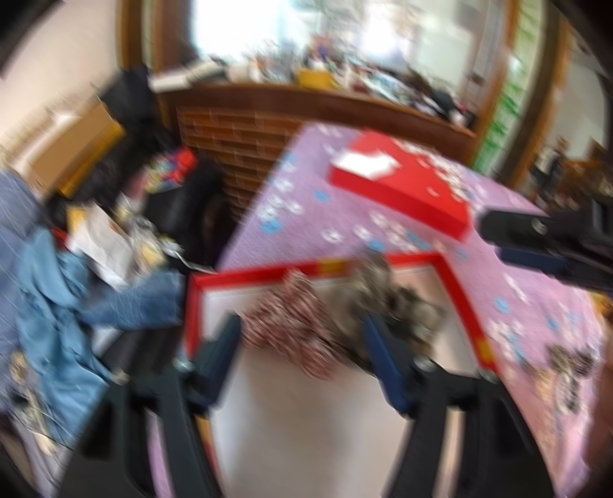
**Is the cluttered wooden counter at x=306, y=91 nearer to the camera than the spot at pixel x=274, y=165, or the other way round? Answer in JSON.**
{"result": "cluttered wooden counter at x=306, y=91"}

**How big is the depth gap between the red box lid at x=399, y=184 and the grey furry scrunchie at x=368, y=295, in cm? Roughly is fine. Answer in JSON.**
{"result_cm": 16}

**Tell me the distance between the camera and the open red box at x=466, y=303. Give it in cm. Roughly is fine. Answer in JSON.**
{"result_cm": 21}

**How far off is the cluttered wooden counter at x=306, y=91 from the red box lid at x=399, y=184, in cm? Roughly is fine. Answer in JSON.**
{"result_cm": 47}

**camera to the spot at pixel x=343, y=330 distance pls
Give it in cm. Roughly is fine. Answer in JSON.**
{"result_cm": 15}

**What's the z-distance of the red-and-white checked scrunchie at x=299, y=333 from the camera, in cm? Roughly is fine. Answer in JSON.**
{"result_cm": 17}

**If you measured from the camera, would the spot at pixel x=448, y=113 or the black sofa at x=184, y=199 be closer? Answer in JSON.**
{"result": "spot at pixel x=448, y=113"}

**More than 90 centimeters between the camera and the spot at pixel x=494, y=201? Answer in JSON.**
{"result": false}

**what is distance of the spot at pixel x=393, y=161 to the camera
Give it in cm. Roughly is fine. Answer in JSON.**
{"result_cm": 37}

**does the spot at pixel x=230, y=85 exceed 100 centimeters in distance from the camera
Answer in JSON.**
{"result": false}

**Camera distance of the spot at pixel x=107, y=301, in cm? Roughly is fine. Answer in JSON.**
{"result_cm": 45}

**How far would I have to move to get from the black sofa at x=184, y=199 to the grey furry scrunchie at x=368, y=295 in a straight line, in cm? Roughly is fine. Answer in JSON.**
{"result_cm": 73}

